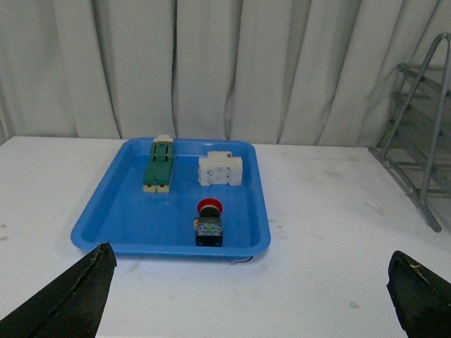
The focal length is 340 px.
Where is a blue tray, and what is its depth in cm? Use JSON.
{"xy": [141, 222], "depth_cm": 50.9}
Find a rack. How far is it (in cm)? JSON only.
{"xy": [433, 146], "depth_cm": 51.7}
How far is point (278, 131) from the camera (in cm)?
73.0
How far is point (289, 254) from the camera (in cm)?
46.5
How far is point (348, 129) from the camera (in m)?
0.72
